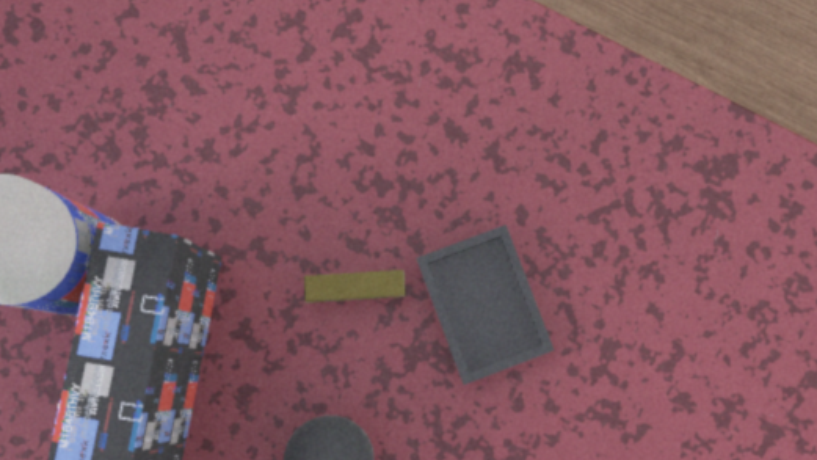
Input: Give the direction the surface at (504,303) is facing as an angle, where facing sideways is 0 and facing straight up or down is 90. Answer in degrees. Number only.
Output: 90
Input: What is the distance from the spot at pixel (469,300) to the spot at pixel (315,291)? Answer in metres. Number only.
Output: 0.10
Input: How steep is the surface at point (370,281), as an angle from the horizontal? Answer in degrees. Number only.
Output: 1
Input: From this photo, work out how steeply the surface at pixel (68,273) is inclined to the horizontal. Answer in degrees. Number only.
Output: 90
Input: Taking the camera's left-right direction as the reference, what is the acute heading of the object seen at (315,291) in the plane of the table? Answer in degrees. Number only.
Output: 3
